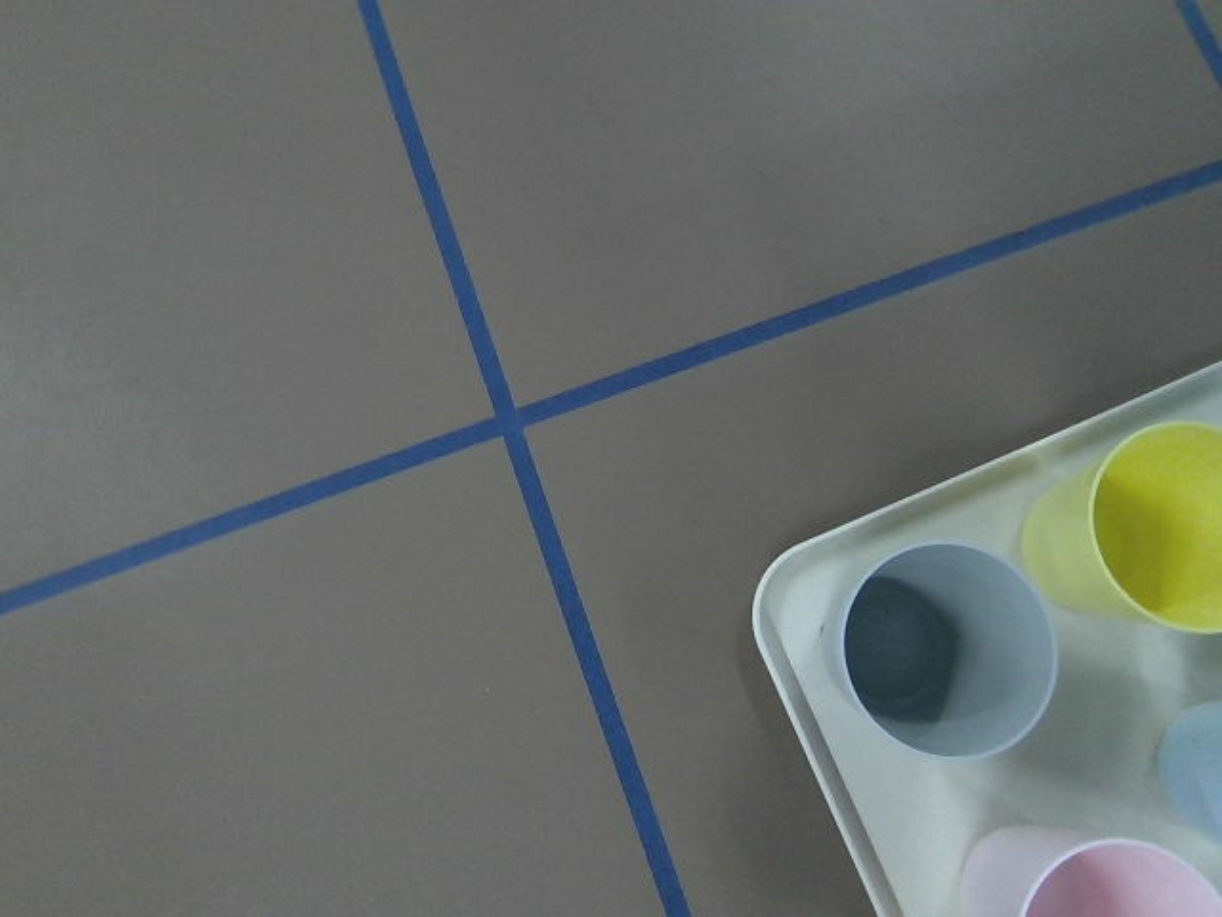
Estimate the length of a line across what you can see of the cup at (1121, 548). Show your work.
Physical size ≈ 7.2 cm
Edges: (1121, 442), (1121, 614)
Apparent size = 614 - 442 = 172 px
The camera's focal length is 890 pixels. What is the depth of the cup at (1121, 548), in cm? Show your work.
Distance from the camera = focal length × physical size / apparent size = 890 × 7.2 / 172 = 37.3 cm
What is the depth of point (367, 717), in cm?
39.3
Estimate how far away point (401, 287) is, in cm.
43.3
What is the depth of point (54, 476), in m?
0.419
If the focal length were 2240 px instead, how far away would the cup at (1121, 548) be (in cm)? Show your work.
Distance from the camera = focal length × physical size / apparent size = 2240 × 7.2 / 172 = 93.8 cm
